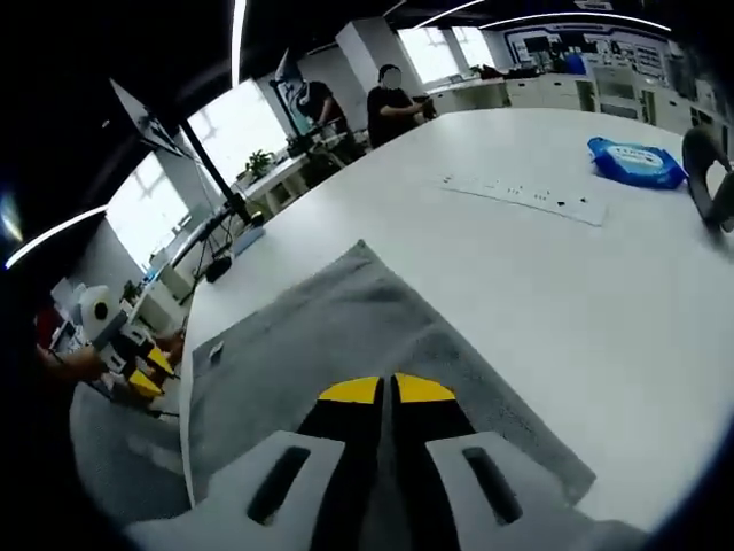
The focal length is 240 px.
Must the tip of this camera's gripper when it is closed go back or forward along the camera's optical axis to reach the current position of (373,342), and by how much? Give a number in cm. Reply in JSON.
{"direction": "forward", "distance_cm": 7.9}

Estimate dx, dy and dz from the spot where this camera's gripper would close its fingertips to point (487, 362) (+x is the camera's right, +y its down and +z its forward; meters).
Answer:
(0.065, 0.011, 0.022)

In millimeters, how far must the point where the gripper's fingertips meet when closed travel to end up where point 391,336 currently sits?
75

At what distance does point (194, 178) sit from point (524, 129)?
486.2cm

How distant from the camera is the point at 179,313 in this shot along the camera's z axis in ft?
9.369

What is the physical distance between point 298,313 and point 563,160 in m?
0.464

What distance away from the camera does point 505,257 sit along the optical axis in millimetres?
211

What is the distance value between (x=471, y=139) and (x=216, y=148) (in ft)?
14.900

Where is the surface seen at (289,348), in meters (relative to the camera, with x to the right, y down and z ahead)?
(-0.098, 0.087, 0.242)

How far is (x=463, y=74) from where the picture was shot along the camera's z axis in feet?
13.415

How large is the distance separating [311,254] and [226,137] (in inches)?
179.22

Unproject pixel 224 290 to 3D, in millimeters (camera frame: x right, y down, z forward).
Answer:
(-350, 50, 465)

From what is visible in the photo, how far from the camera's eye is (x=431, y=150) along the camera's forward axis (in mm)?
539

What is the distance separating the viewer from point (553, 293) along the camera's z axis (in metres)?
0.160

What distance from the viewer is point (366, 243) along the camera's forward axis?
0.334 m

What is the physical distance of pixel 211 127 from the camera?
119.47 inches

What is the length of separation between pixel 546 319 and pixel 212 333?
480 millimetres

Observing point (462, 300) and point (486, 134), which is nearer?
point (462, 300)

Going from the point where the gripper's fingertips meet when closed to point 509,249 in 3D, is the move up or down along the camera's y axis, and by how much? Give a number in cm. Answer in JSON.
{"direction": "up", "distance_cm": 7.4}

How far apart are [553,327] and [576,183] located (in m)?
0.232

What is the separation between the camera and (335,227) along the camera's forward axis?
1.388 feet

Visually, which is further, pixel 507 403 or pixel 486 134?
pixel 486 134

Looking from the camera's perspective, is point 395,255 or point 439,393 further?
point 395,255

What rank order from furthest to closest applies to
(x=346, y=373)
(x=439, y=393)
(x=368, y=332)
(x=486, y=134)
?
1. (x=486, y=134)
2. (x=368, y=332)
3. (x=346, y=373)
4. (x=439, y=393)

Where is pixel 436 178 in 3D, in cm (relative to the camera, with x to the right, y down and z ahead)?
(10.1, -16.0, 40.4)

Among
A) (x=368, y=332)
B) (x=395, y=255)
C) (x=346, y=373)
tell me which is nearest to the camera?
(x=346, y=373)

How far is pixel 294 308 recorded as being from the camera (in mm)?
295
